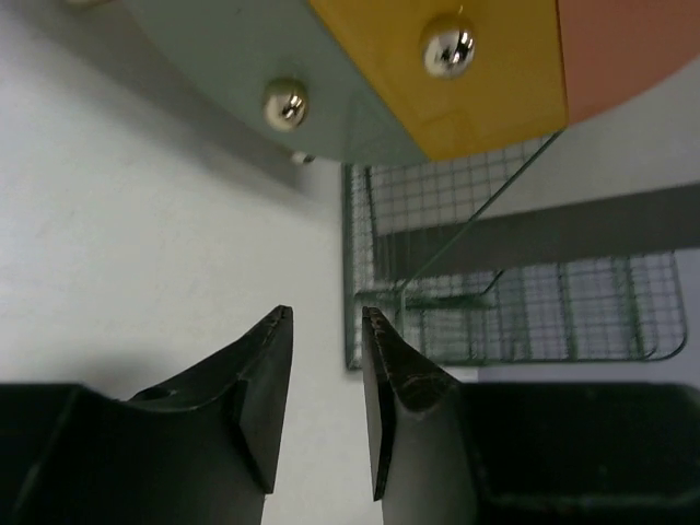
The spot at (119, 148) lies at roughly 19 cm from the camera.
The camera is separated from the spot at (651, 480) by 3 cm.
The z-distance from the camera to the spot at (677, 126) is 28 cm.
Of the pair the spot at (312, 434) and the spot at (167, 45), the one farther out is the spot at (312, 434).
